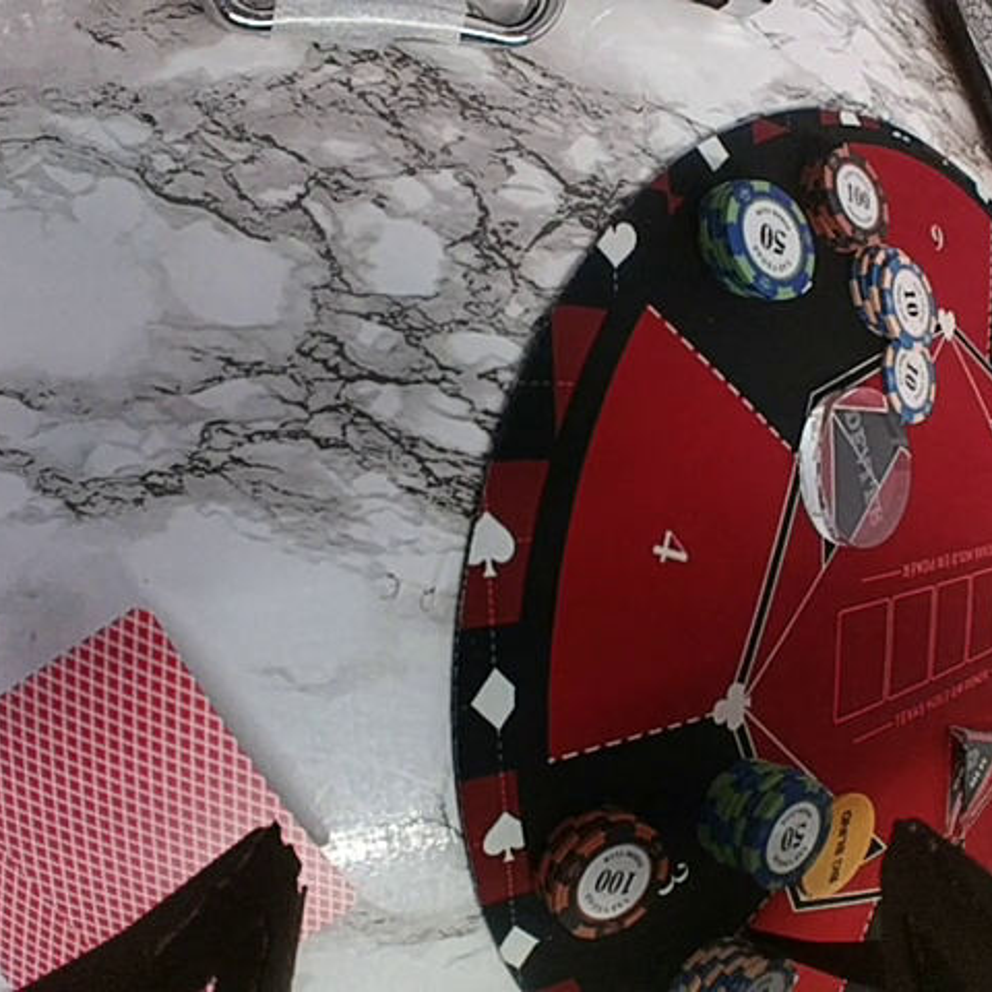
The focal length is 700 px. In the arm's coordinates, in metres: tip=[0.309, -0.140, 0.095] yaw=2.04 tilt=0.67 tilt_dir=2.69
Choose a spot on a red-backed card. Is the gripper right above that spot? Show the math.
Red-backed card: at (102, 773)
Spot straight below the gripper: (401, 707)
Gap right in the image ≈ -0.076 m
Gap up in the image ≈ -0.003 m
Image right, in the arm's axes = (cos(yaw), sin(yaw)) = (cos(2.04), sin(2.04)) = (-0.452, 0.892)
Image up, in the arm's axes = (-sin(yaw), cos(yaw)) = (-0.892, -0.452)
Move = gap right * image right + gap up * image up = -0.076 * (-0.452, 0.892) + (-0.003) * (-0.892, -0.452) = (0.037, -0.066) m
Goal = tip + move = (0.309, -0.140) + (0.037, -0.066) = (0.346, -0.206) m
Distance to move = sqrt(0.037^2 + (-0.066)^2) = 0.076 m
Lined up (within 0.02 m)? 0.076 >= 0.02, so no
